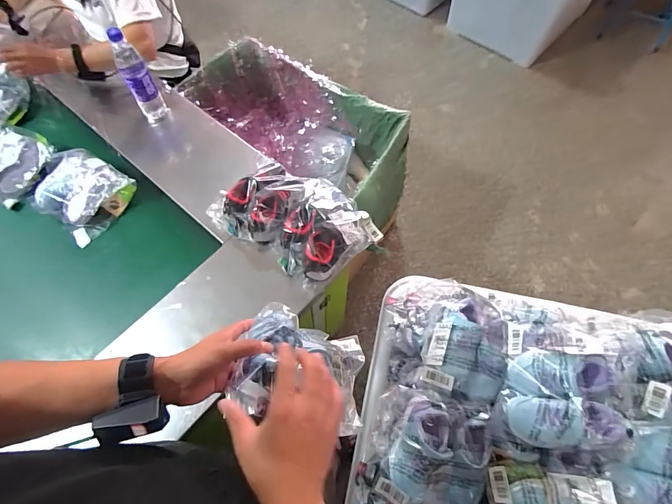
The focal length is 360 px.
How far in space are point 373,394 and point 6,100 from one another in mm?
1261

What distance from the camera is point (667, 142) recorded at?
205.6 centimetres

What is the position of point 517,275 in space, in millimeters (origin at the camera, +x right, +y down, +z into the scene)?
(785, 101, 1562)

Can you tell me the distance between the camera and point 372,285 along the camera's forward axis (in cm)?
155.2

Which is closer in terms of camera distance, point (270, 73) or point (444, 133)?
point (270, 73)

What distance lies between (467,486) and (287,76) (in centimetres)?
130.5

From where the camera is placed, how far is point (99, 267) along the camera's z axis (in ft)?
2.80

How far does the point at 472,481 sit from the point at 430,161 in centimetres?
157.6

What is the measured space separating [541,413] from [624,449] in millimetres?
110

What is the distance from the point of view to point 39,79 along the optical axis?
103.0cm

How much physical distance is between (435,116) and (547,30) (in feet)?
2.55

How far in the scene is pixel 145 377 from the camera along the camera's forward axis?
1.308 feet

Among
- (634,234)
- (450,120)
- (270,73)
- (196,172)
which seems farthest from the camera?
(450,120)

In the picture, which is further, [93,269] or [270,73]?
[270,73]

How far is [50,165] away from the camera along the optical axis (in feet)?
2.94

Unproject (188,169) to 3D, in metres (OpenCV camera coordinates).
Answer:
(-0.433, -0.242, 1.041)

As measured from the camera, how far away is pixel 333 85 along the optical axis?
1.20 m

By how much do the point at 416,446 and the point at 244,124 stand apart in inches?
49.57

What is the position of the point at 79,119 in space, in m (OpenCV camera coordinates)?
(-0.769, -0.397, 1.058)

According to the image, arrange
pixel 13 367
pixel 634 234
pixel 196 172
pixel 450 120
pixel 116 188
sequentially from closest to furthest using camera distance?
pixel 13 367 → pixel 116 188 → pixel 196 172 → pixel 634 234 → pixel 450 120

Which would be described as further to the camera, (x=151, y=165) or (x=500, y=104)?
(x=500, y=104)

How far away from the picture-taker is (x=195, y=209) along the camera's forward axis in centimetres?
101.3

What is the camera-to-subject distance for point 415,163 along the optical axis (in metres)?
1.87
